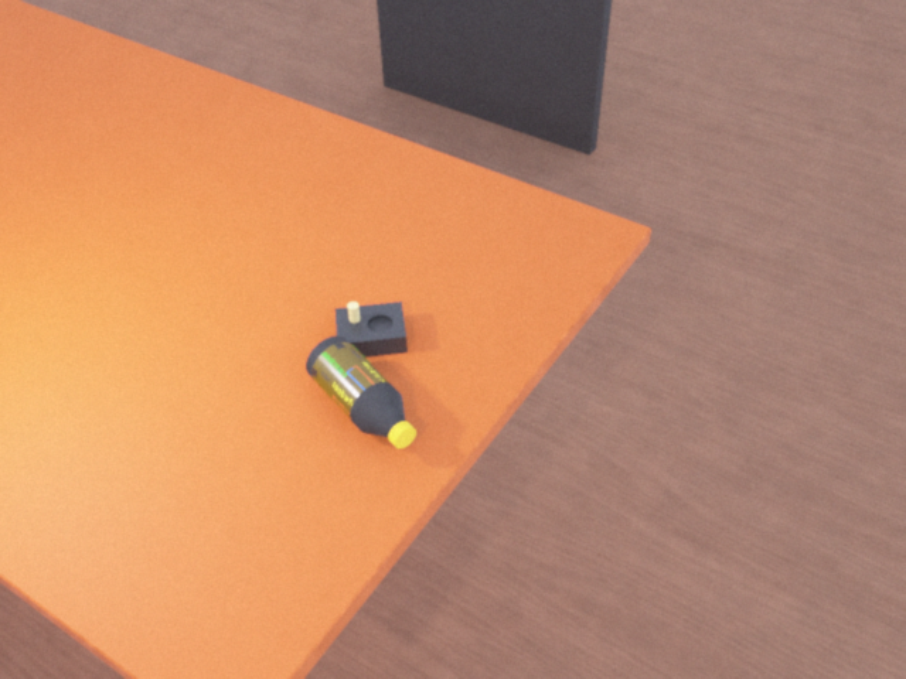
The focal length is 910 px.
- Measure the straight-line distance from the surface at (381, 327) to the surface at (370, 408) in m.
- approximately 0.170 m
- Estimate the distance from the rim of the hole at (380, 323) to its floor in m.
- approximately 0.008 m
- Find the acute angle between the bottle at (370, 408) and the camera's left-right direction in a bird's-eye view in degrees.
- approximately 52°
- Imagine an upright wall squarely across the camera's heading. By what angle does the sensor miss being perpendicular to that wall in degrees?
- approximately 45°
